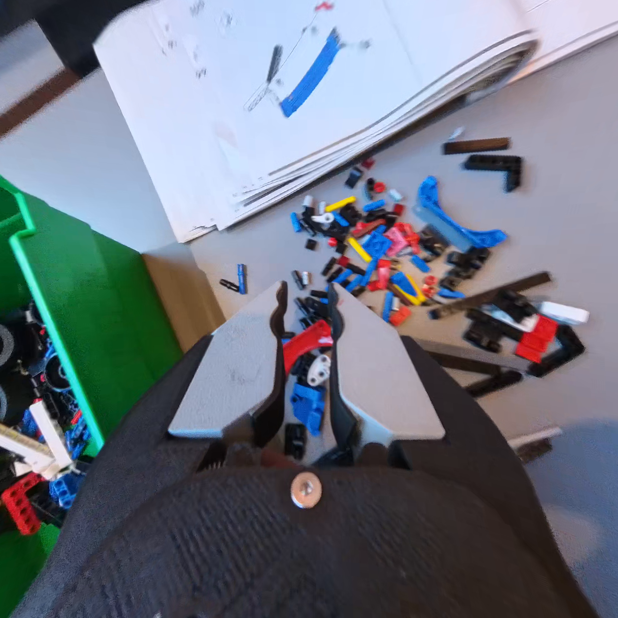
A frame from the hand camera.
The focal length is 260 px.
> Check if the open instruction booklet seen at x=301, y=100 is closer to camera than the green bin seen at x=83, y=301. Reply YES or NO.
NO
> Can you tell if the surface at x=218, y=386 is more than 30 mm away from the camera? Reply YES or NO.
YES
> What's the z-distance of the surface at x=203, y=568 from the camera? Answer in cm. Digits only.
4.1
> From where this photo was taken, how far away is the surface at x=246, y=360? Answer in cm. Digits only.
8.4
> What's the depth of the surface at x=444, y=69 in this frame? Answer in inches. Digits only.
6.4
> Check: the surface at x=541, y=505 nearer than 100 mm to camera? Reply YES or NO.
NO
